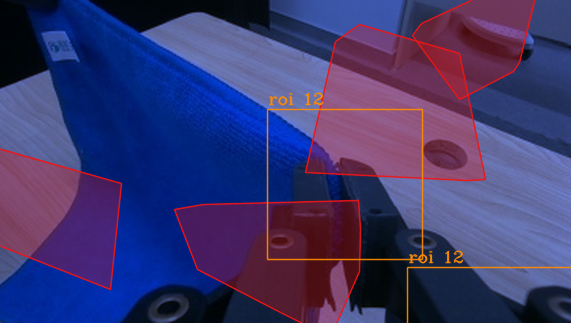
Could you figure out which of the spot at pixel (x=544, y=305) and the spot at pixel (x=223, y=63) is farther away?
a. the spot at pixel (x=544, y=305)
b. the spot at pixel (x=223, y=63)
b.
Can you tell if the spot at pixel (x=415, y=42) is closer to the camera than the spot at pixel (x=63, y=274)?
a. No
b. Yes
a.
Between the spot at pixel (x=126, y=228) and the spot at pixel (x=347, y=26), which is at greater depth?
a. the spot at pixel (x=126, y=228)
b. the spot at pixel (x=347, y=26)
b.
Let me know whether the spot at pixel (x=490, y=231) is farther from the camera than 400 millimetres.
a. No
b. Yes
a.
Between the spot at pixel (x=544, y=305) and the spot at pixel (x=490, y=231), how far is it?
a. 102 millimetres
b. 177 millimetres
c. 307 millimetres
c.
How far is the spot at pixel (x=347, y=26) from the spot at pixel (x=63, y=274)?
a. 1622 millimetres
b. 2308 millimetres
a.
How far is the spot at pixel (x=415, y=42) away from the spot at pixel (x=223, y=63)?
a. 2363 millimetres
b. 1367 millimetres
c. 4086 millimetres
b.
